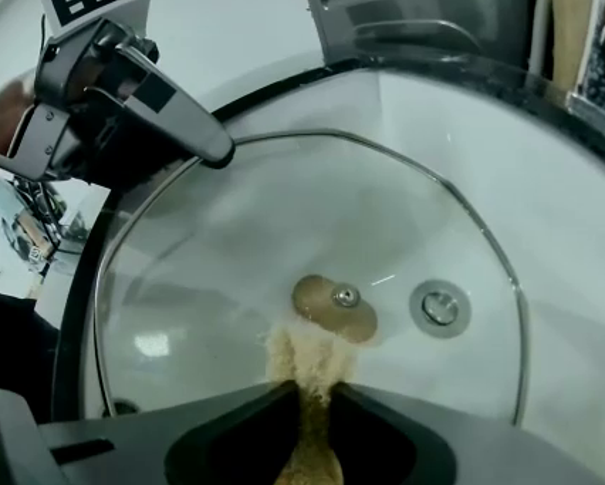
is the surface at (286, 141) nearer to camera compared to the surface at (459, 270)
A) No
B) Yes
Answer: A
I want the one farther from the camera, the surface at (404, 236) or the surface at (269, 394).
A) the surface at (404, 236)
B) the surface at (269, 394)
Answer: A
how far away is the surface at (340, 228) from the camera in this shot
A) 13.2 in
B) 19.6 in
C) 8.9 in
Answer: C
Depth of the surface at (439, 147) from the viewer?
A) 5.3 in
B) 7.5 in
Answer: B
